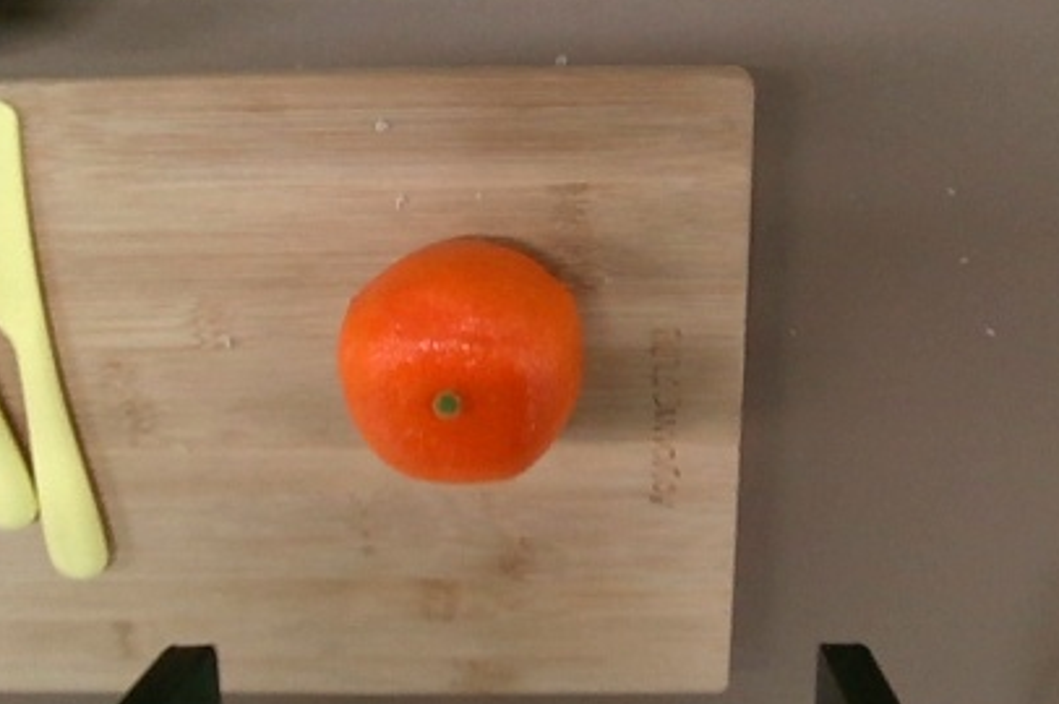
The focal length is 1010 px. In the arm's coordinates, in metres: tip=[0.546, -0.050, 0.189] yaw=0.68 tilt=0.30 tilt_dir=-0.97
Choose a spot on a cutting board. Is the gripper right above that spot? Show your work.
Cutting board: pixel (215, 215)
Going straight down, the gripper lands at: (559, 314)
Gap right in the image ≈ -0.112 m
Gap up in the image ≈ 0.021 m
Image right, in the arm's axes = (cos(yaw), sin(yaw)) = (cos(0.68), sin(0.68)) = (0.778, 0.629)
Image up, in the arm's axes = (-sin(yaw), cos(yaw)) = (-0.629, 0.778)
Move = gap right × image right + gap up × image up = -0.112 × (0.778, 0.629) + 0.021 × (-0.629, 0.778) = (-0.100, -0.054) m
Target = tip + move = (0.546, -0.050) + (-0.100, -0.054) = (0.446, -0.104) m
Length of the move = √((-0.100)² + (-0.054)²) = 0.114 m
Lined up (within 0.02 m)? 0.114 ≥ 0.02, so no
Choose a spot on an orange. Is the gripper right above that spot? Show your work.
Orange: pixel (462, 337)
Going straight down, the gripper lands at: (559, 314)
Gap right in the image ≈ -0.027 m
Gap up in the image ≈ 0.001 m
Image right, in the arm's axes = (cos(yaw), sin(yaw)) = (cos(0.68), sin(0.68)) = (0.778, 0.629)
Image up, in the arm's axes = (-sin(yaw), cos(yaw)) = (-0.629, 0.778)
Move = gap right × image right + gap up × image up = -0.027 × (0.778, 0.629) + 0.001 × (-0.629, 0.778) = (-0.022, -0.016) m
Target = tip + move = (0.546, -0.050) + (-0.022, -0.016) = (0.524, -0.066) m
Length of the move = √((-0.022)² + (-0.016)²) = 0.027 m
Lined up (within 0.02 m)? 0.027 ≥ 0.02, so no
